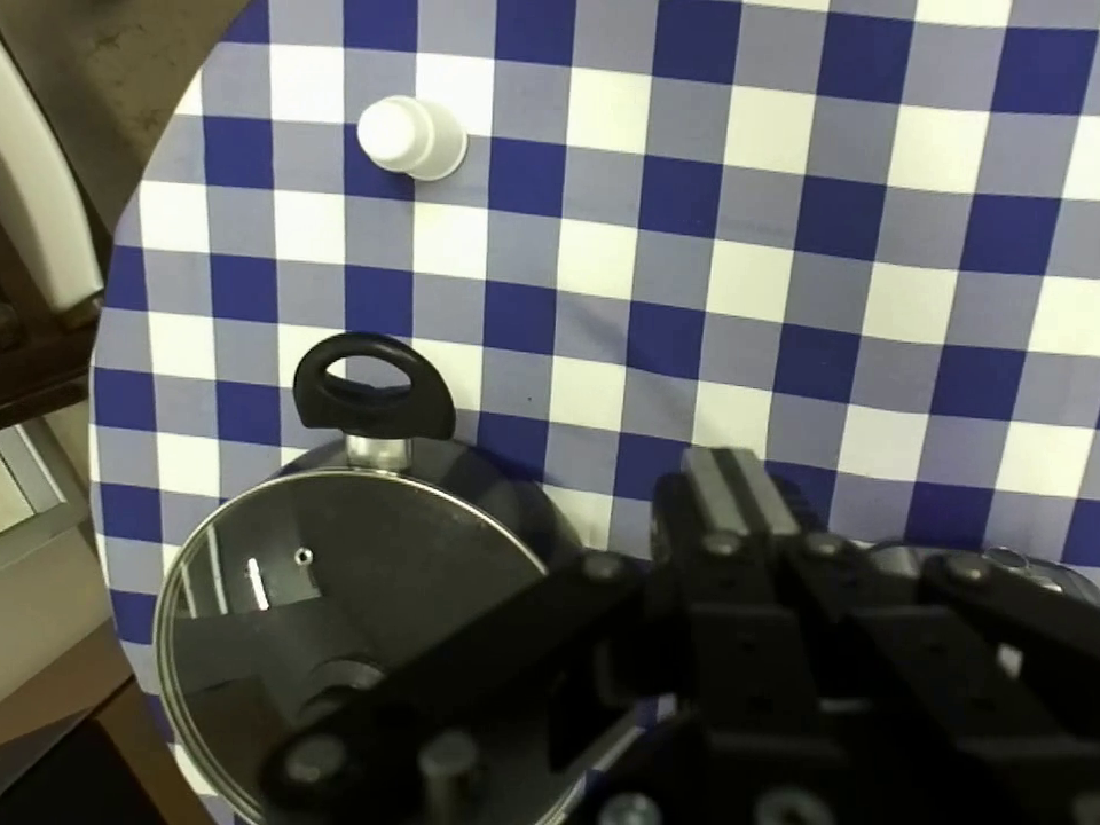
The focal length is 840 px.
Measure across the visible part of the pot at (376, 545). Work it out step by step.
True span ≈ 22.2 cm
Edges: (161, 692), (453, 441)
Span in pixels = √((453 − 161)² + (692 − 441)²) = 385 px
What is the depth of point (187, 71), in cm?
132.5
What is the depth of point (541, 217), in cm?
49.1
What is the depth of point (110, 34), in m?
1.332
